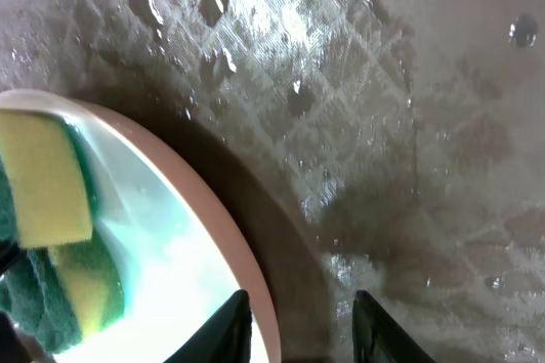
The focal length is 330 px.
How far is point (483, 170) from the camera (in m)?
0.076
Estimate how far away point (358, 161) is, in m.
0.089
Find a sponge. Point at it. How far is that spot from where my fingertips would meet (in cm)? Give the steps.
Where the fingertips would meet: pixel (301, 305), depth: about 9.5 cm
Sponge: pixel (29, 133), depth: about 12.7 cm
Forward = object depth - fingertip depth = 12.7 - 9.5 = 3.2 cm
Right of the fingertips: about -10.5 cm
Down from the fingertips: about -5.4 cm
Total distance = sqrt(forward^2 + right^2 + down^2) = sqrt(3.2^2 + (-10.5)^2 + (-5.4)^2) = 12.2 cm
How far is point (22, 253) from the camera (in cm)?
14.3
